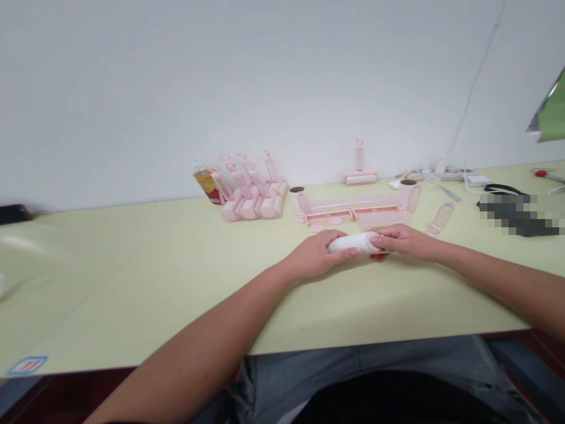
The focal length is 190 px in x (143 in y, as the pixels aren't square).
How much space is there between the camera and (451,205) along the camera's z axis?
0.302 m

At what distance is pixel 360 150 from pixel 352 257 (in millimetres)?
486

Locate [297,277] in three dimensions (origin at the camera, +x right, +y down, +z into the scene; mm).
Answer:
(24, 132, 293)

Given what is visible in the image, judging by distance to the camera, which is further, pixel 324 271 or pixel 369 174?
pixel 369 174

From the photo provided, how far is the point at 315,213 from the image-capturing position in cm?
51.0

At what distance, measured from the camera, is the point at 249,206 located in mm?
573

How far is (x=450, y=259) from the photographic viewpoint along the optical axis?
22.7 cm

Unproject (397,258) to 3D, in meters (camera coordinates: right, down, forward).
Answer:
(0.216, 0.117, 0.324)

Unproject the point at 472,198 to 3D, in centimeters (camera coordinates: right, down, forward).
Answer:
(52.1, -5.0, 41.9)

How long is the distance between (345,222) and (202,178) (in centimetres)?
47.6

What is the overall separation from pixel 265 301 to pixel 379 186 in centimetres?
54.1

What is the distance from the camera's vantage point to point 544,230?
0.880ft

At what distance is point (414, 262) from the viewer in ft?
0.992

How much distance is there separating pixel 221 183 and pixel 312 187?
0.953ft

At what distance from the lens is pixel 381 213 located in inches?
17.91

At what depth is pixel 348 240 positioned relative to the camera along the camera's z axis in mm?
324

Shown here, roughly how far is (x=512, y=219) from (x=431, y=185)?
24.5cm

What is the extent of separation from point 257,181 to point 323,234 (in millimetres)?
308

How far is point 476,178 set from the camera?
47.3 centimetres
